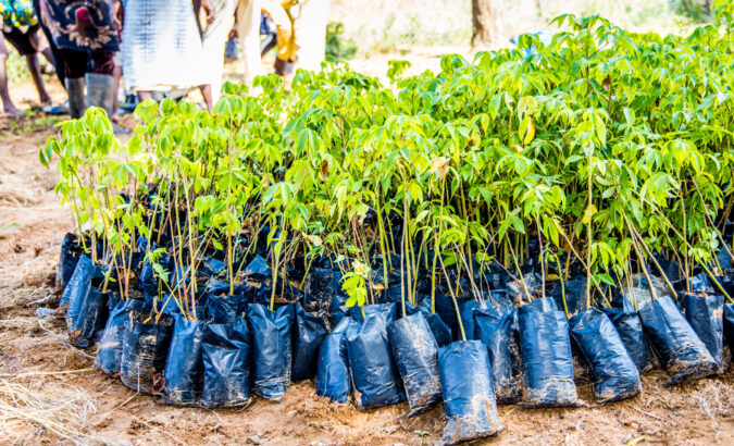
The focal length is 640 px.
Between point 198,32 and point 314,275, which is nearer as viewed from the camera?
point 314,275

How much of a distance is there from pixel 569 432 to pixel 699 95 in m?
1.61

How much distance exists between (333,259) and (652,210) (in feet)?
4.28

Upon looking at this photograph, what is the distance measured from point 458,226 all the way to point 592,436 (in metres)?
0.80

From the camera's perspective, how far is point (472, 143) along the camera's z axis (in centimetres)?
253

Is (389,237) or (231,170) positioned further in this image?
(389,237)

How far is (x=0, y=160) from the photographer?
19.1 feet

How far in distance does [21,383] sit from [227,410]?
84 centimetres

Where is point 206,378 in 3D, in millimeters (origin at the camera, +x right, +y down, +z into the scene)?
(-578, 556, 2293)

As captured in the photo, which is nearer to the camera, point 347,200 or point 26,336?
point 347,200

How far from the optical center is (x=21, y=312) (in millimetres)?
3053

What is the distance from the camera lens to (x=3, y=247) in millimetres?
3891

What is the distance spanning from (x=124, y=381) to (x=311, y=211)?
96 cm

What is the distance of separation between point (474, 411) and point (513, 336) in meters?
0.36

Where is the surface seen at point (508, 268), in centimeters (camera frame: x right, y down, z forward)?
(59, 19, 265)

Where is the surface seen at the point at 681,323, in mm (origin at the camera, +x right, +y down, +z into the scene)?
(1124, 360, 2285)

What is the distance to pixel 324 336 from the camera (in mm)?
2467

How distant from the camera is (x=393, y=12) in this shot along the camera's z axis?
1250 centimetres

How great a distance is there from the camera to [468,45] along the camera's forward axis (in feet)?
36.9

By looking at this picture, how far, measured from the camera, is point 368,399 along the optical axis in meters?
2.26

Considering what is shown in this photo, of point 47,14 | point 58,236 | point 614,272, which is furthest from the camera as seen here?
point 47,14

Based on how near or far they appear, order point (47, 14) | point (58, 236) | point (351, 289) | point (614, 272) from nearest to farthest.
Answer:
point (351, 289) < point (614, 272) < point (58, 236) < point (47, 14)

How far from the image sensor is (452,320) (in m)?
2.50
